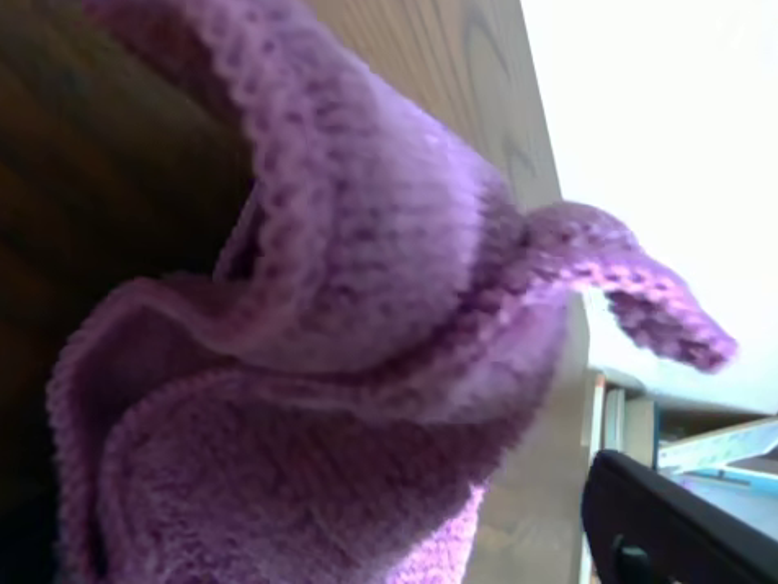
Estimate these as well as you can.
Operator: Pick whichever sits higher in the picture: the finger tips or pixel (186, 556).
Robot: the finger tips
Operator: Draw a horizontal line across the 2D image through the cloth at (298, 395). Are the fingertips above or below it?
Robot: below
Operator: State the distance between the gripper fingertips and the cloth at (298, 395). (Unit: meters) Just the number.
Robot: 0.032
